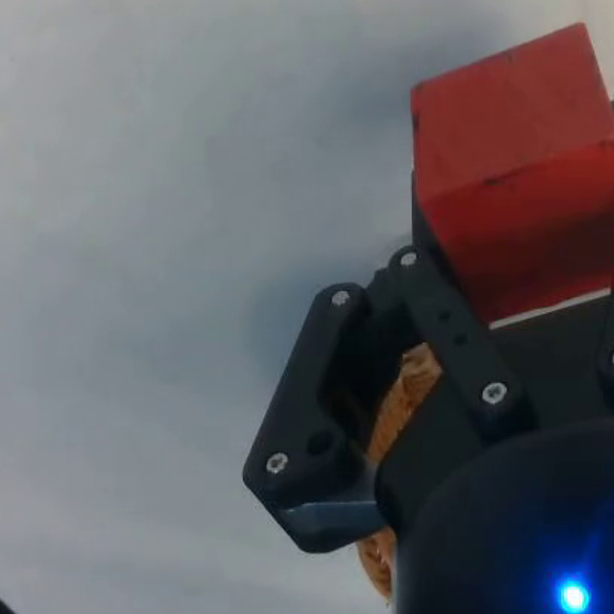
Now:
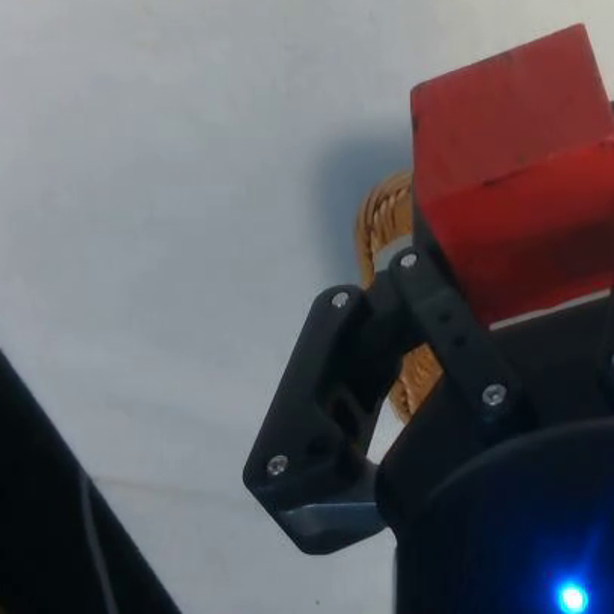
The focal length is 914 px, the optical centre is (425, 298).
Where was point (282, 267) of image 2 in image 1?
[231, 415]
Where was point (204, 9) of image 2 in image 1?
[100, 140]
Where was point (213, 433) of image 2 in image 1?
[167, 582]
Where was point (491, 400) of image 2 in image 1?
moved
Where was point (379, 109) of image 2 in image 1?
[337, 243]
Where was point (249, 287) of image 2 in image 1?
[193, 437]
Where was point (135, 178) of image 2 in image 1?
[36, 331]
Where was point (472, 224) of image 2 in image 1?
moved
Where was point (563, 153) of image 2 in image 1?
moved
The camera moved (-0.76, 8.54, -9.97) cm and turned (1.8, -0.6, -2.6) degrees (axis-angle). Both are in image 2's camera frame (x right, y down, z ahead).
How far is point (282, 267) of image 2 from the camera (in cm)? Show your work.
Same point in image 1: (231, 415)
Lens distortion: small
With the camera's turn undone = (231, 415) rotated by (-1.8, 0.6, 2.6) degrees = (234, 435)
Shift in y = 435 - 267 = 168 px
Pixels from centre = 435 - 298 = 137 px
Depth = (focal length × move down - pixels from centre × move ahead) / shift = (914 × 8.54 - 137 × (-9.97)) / 168 = (7805.56 - (-1365.89)) / 168 = 9171.45 / 168 = 54.6 cm
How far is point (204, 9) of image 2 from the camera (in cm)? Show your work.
Same point in image 1: (100, 140)
Lens distortion: small
With the camera's turn undone = (100, 140) rotated by (-1.8, 0.6, 2.6) degrees = (119, 156)
Shift in y = 156 - 9 = 147 px
Pixels from centre = 156 - 298 = -142 px
Depth = (focal length × move down - pixels from centre × move ahead) / shift = (914 × 8.54 - (-142) × (-9.97)) / 147 = (7805.56 - 1415.74) / 147 = 6389.82 / 147 = 43.5 cm
